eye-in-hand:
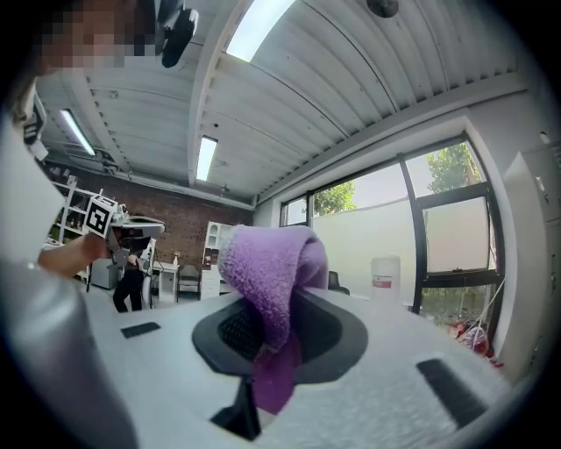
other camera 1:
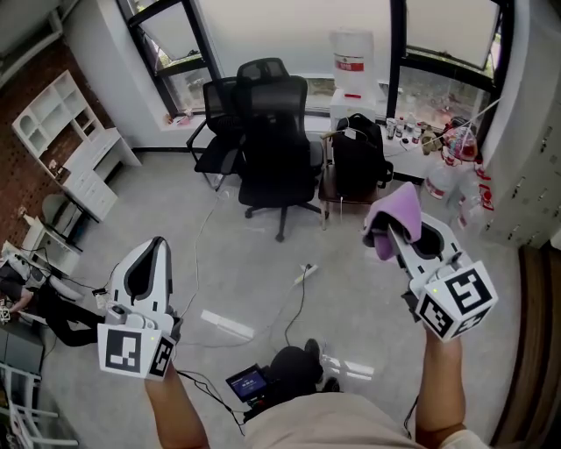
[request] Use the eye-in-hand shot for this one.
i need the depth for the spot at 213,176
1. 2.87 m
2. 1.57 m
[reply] 1
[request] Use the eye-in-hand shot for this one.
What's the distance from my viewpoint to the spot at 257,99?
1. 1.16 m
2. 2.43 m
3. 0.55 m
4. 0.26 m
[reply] 1
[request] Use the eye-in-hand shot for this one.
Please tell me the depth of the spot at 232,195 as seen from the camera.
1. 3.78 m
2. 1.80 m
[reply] 1
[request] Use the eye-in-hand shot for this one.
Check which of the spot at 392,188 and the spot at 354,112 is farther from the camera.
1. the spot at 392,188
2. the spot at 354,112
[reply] 1
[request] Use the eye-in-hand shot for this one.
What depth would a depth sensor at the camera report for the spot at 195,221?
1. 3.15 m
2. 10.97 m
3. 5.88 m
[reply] 1
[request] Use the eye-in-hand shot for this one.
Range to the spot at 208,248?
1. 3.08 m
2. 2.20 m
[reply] 1
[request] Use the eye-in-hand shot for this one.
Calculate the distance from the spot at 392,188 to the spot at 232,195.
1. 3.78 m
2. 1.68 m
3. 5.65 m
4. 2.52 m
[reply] 1
